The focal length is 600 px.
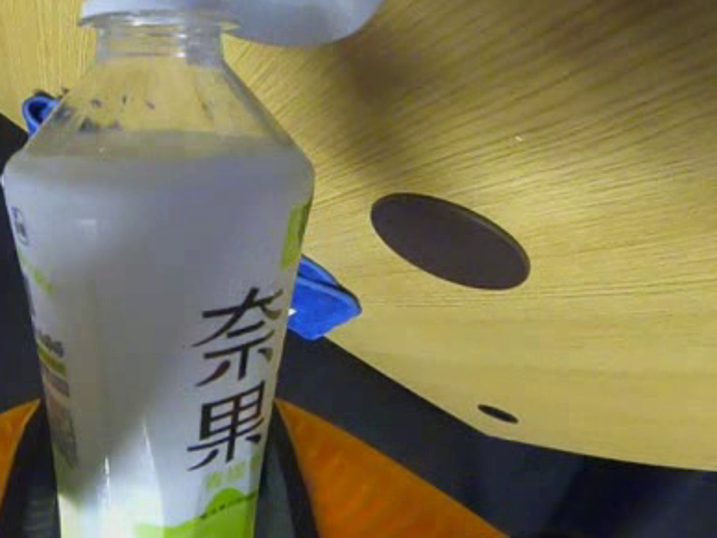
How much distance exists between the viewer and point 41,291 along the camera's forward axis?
0.090m

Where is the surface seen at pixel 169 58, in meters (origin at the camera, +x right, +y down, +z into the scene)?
(-0.031, -0.040, 0.090)

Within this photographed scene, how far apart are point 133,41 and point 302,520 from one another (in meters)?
0.101

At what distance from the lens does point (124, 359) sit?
92 millimetres

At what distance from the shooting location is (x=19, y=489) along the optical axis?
92mm

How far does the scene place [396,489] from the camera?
0.366ft

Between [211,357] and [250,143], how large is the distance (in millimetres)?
41

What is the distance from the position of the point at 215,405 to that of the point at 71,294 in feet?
0.113

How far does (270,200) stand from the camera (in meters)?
0.092

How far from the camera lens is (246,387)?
0.106 meters

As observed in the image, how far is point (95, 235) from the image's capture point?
8.1cm

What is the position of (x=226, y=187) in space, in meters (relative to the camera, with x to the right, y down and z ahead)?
(-0.020, -0.014, 0.086)

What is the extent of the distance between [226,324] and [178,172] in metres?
0.030

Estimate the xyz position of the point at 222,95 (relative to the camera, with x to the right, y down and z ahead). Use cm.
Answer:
(-2.2, -3.3, 9.4)

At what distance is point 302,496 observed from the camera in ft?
0.351

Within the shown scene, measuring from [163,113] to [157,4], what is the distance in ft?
0.072

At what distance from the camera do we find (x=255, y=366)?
4.18 inches
